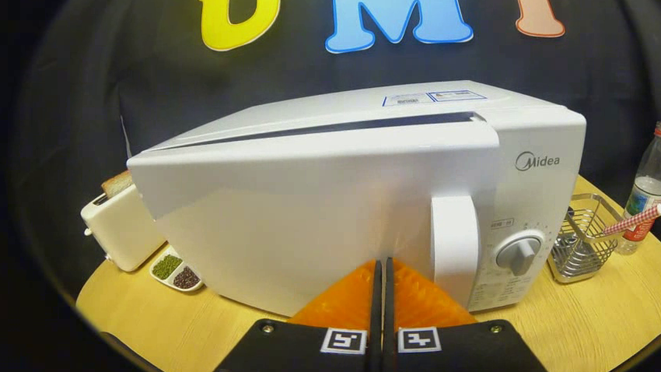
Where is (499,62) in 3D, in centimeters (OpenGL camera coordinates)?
(36.1, 31.2, -40.6)

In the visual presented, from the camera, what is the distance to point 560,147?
90 millimetres

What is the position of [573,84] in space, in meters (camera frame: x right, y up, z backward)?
(0.568, 0.271, -0.349)

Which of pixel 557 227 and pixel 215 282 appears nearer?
pixel 557 227

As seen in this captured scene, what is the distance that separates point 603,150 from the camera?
1.236 ft

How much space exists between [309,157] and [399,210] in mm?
53

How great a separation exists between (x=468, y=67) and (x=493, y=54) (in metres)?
0.074

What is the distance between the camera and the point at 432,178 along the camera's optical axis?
108 mm

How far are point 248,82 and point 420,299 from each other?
0.659 meters

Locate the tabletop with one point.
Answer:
[606, 314]

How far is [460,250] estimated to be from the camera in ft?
0.323

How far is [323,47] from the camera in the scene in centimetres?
50.9

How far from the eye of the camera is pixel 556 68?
0.352 meters

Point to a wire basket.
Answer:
[583, 240]

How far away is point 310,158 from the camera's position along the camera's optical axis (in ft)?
0.393

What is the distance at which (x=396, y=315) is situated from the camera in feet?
0.297

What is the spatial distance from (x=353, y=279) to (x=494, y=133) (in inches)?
4.28

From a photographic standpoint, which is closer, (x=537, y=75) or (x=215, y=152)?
(x=215, y=152)

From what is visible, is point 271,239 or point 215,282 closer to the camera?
point 271,239
